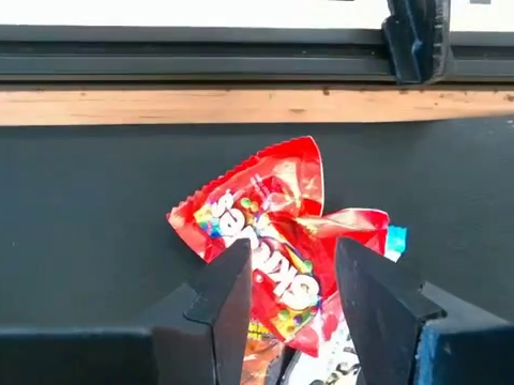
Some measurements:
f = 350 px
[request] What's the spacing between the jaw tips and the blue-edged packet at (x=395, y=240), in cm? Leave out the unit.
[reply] 5.9
